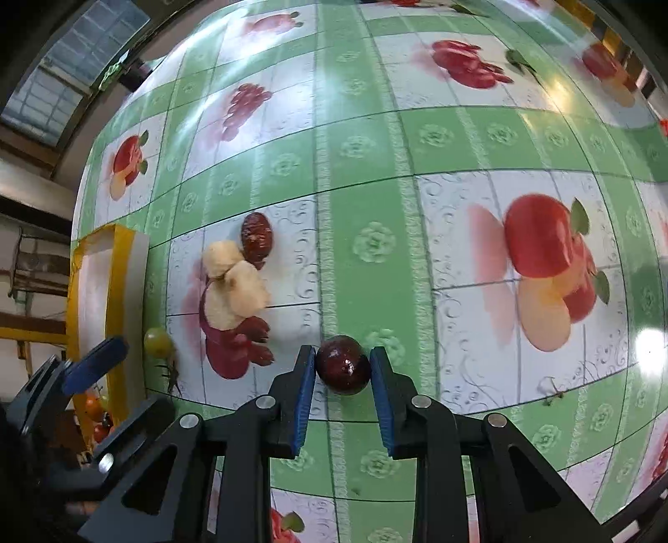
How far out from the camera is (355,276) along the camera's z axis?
0.139 meters

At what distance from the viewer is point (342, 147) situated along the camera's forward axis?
0.153 metres

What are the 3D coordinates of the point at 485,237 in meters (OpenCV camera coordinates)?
(0.079, -0.027, 0.122)

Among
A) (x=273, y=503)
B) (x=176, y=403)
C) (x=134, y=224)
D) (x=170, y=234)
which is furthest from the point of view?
(x=134, y=224)

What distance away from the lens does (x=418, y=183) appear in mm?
137

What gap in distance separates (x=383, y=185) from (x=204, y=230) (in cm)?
13.8

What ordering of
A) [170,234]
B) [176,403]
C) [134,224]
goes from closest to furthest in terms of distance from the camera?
1. [176,403]
2. [170,234]
3. [134,224]

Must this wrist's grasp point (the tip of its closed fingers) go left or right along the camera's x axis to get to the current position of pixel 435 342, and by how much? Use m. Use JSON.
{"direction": "right", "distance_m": 0.047}

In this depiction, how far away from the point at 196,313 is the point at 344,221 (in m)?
0.126

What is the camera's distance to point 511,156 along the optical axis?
12.2 cm

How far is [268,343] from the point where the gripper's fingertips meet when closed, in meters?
0.049

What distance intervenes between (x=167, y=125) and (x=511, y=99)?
0.364 metres

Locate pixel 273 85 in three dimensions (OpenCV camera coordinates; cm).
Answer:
(-6.6, -19.6, 18.7)

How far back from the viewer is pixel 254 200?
16.6 centimetres

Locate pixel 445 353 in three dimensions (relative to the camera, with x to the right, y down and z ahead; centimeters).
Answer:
(5.3, 3.4, 12.1)

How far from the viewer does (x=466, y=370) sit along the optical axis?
0.116 meters

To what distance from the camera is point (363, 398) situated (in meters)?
0.129

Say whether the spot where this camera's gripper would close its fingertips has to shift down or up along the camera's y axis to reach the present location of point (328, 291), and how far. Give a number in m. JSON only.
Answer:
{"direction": "up", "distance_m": 0.034}

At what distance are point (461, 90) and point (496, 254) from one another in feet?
0.435

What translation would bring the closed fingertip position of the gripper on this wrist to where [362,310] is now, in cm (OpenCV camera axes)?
(1.1, -2.4, 0.7)

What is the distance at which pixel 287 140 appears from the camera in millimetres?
167

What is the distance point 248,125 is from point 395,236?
0.167 m

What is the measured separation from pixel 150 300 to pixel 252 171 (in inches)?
5.86

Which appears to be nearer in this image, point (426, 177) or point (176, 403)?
point (426, 177)

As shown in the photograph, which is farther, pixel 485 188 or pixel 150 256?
pixel 150 256

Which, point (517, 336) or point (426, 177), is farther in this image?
point (426, 177)

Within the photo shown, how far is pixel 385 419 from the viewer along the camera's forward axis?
0.079 meters
